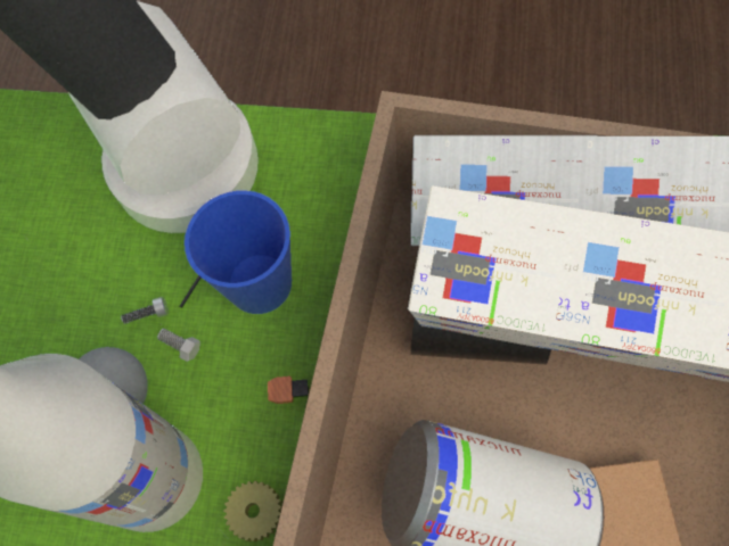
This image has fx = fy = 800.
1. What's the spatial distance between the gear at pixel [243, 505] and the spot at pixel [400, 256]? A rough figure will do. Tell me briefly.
Roughly 9 in in a straight line.
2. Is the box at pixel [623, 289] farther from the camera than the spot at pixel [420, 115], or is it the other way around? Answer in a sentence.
That would be the spot at pixel [420, 115].
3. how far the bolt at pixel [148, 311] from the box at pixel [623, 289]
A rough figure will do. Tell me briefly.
Roughly 15 in.
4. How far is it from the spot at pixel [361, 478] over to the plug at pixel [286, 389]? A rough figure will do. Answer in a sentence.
They're about 3 in apart.
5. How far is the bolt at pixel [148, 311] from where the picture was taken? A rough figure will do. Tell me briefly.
24 in, roughly.
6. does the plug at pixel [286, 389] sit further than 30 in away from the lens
No
